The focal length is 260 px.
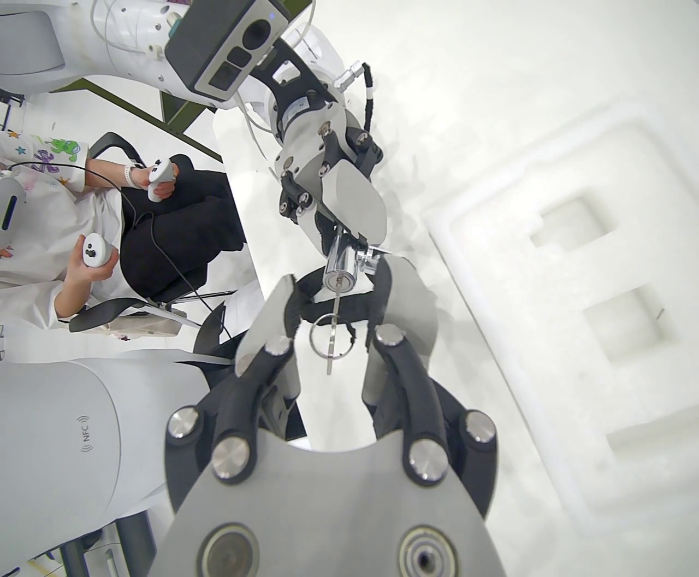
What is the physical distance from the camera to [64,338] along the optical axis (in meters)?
1.933

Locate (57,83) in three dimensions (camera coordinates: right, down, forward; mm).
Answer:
(-324, -233, 272)

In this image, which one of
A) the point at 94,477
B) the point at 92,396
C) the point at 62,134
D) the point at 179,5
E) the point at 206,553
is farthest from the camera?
the point at 62,134

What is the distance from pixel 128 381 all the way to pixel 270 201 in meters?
0.328

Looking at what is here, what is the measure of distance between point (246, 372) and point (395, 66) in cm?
41.5

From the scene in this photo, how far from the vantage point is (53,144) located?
0.644 meters

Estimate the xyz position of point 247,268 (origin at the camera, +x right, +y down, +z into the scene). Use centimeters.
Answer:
(-42.8, -6.0, 126.1)

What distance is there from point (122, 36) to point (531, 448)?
1.859 feet

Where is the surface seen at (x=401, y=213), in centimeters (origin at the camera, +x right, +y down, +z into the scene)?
(8.0, -8.2, 31.5)

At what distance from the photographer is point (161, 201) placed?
67.4 centimetres

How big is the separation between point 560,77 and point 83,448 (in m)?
0.633

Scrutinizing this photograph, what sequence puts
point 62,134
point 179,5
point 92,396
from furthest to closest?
1. point 62,134
2. point 92,396
3. point 179,5

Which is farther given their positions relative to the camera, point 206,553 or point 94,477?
point 94,477

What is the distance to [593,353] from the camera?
19.3cm

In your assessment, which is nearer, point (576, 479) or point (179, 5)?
point (576, 479)

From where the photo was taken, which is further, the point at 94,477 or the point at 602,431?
the point at 94,477

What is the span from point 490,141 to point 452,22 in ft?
0.565

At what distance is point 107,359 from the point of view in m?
0.364

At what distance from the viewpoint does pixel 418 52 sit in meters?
0.314

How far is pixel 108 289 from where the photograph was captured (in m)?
0.677

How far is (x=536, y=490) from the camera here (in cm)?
22.9

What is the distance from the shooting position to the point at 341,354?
13.56 inches

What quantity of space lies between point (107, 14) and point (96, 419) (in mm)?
431
